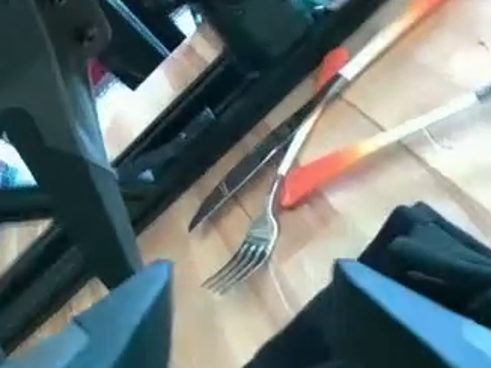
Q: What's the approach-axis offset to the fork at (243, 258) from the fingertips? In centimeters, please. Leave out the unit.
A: 15.1
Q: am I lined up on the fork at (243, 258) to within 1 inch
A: no
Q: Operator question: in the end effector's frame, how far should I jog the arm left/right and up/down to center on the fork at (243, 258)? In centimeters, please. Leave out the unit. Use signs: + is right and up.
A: (0.7, -7.3)
